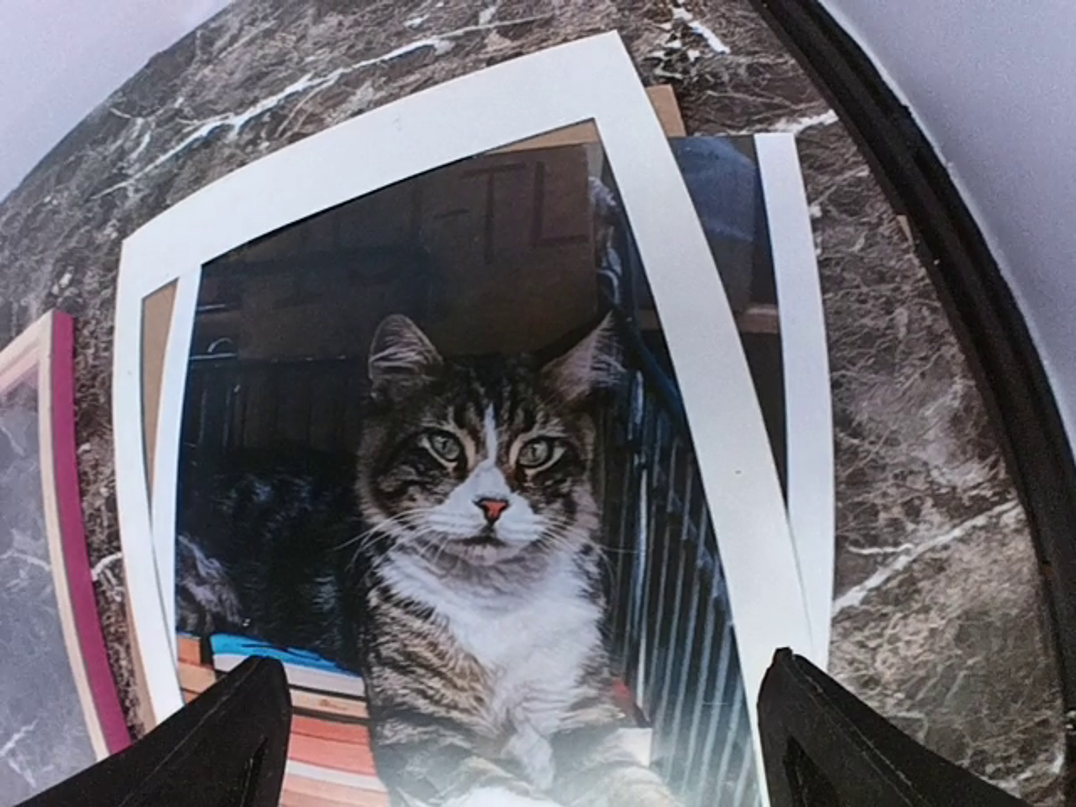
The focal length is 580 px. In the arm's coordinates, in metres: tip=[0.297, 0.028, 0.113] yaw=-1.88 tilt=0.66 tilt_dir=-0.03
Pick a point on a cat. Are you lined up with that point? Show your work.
Cat: pixel (464, 575)
Spot straight below the gripper: (588, 607)
Offset right in the image ≈ -0.044 m
Offset up in the image ≈ 0.011 m
Image right, in the arm's axes = (cos(yaw), sin(yaw)) = (cos(-1.88), sin(-1.88)) = (-0.304, -0.953)
Image up, in the arm's axes = (-sin(yaw), cos(yaw)) = (0.953, -0.304)
Move = offset right × image right + offset up × image up = -0.044 × (-0.304, -0.953) + 0.011 × (0.953, -0.304) = (0.024, 0.039) m
Target = tip + move = (0.297, 0.028) + (0.024, 0.039) = (0.321, 0.067) m
Distance to move = √(0.024² + 0.039²) = 0.046 m
Lined up (within 0.02 m)? 0.046 ≥ 0.02, so no
